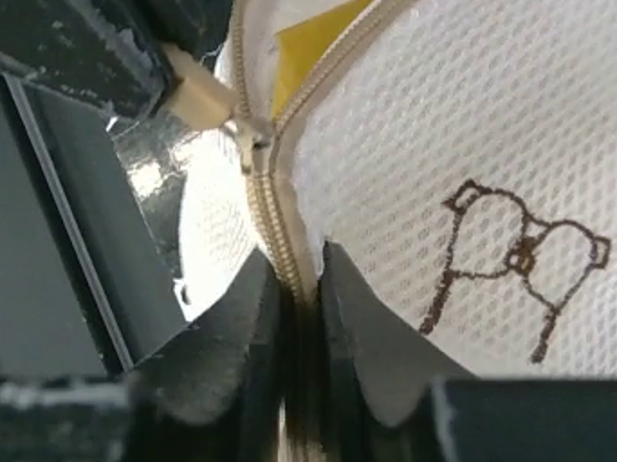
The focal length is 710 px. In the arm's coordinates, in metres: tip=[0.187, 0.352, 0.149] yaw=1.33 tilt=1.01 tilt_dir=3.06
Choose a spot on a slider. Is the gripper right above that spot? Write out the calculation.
Slider: at (246, 136)
Spot straight below the gripper: (390, 252)
Gap right in the image ~ 0.000 m
Gap up in the image ~ 0.020 m
Image right, in the arm's axes = (cos(yaw), sin(yaw)) = (cos(1.33), sin(1.33)) = (0.238, 0.971)
Image up, in the arm's axes = (-sin(yaw), cos(yaw)) = (-0.971, 0.238)
Move = gap right * image right + gap up * image up = 0.000 * (0.238, 0.971) + 0.020 * (-0.971, 0.238) = (-0.019, 0.005) m
Goal = tip + move = (0.187, 0.352) + (-0.019, 0.005) = (0.168, 0.357) m
Length of the move = sqrt((-0.019)**2 + 0.005**2) = 0.01965 m
Lined up (within 0.02 m)? 0.01965 < 0.02, so yes
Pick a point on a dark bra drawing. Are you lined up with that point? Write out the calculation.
Dark bra drawing: at (518, 257)
Spot straight below the gripper: (390, 252)
Gap right in the image ~ 0.046 m
Gap up in the image ~ -0.001 m
Image right, in the arm's axes = (cos(yaw), sin(yaw)) = (cos(1.33), sin(1.33)) = (0.238, 0.971)
Image up, in the arm's axes = (-sin(yaw), cos(yaw)) = (-0.971, 0.238)
Move = gap right * image right + gap up * image up = 0.046 * (0.238, 0.971) + (-0.001) * (-0.971, 0.238) = (0.012, 0.044) m
Goal = tip + move = (0.187, 0.352) + (0.012, 0.044) = (0.199, 0.396) m
Length of the move = sqrt(0.012**2 + 0.044**2) = 0.046 m
Lined up (within 0.02 m)? 0.046 >= 0.02, so no
